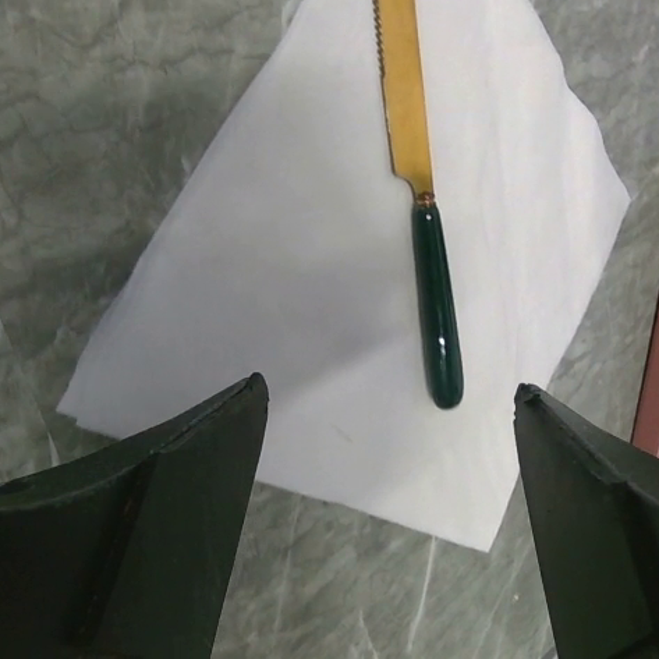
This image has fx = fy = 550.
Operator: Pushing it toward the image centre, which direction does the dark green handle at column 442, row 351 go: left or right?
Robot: left
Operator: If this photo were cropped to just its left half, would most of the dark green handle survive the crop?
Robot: no
